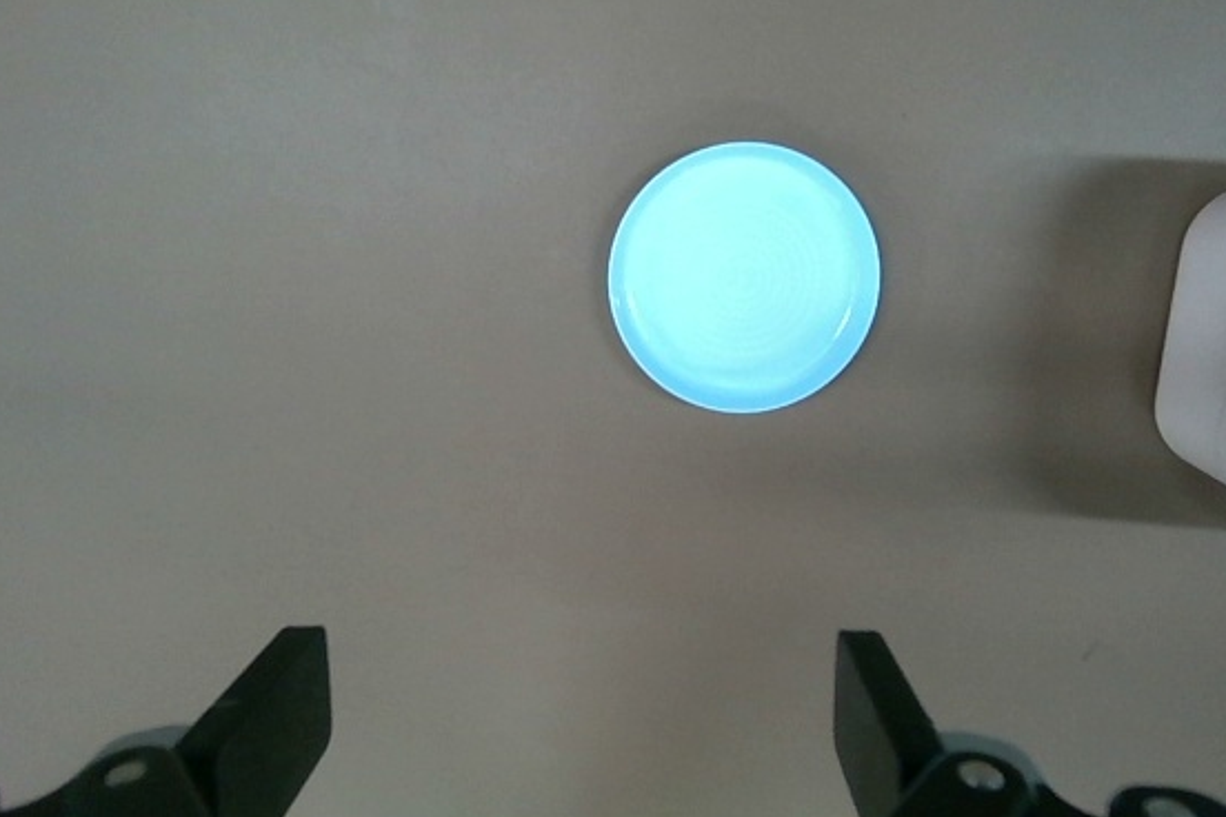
Seen from the camera, the light blue plate lies at a depth of 60.1 cm.
To fit around the light blue plate, the fingers should spread 18.6 cm.
